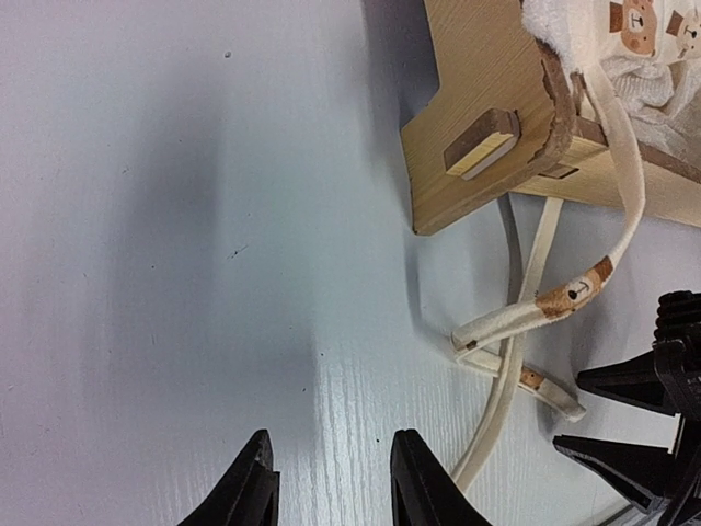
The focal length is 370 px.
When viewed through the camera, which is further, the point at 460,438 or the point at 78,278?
the point at 460,438

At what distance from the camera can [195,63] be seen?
18.5 centimetres

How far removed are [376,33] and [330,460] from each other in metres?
0.253

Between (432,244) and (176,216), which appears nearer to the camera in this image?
(176,216)

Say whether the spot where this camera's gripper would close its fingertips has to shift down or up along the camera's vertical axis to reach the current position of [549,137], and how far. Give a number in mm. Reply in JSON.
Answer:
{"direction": "up", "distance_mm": 87}

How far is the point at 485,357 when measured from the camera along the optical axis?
0.608 ft

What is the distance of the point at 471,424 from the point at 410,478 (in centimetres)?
12.4

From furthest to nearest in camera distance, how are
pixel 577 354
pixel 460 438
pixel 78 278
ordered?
pixel 577 354
pixel 460 438
pixel 78 278

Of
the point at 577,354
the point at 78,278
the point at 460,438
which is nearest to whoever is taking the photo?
the point at 78,278

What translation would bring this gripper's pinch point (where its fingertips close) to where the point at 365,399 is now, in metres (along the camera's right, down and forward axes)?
(0.012, 0.015, 0.076)

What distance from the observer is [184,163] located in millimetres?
173

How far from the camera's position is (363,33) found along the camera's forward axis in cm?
21.3

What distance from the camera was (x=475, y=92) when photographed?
13.0 centimetres

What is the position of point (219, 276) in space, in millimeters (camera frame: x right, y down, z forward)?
(-56, 9, 166)

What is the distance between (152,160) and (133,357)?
3.85 inches

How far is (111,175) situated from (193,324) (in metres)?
0.088

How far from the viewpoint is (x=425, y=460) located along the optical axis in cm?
7.5

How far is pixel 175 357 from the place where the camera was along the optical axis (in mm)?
155

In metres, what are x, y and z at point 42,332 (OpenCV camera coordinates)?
(-0.147, 0.037, 0.141)

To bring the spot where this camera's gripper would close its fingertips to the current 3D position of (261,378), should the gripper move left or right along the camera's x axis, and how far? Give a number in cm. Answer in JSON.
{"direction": "left", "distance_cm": 3.6}

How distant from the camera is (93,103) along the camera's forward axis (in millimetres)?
167

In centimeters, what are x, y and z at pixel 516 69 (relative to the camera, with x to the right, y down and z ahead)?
(5.9, -6.2, 10.4)

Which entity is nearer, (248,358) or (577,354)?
(248,358)

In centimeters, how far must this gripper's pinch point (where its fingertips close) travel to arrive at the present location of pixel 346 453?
8.1

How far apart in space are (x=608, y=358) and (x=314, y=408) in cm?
20.5

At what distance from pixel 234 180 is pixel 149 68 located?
0.093 metres

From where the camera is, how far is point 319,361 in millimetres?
169
